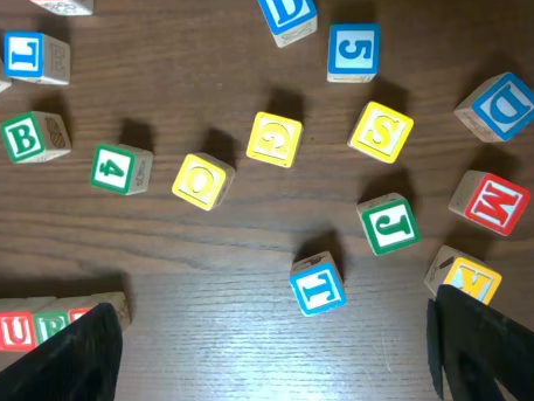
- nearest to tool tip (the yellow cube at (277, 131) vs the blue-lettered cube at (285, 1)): the yellow cube
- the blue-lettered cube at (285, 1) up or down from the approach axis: up
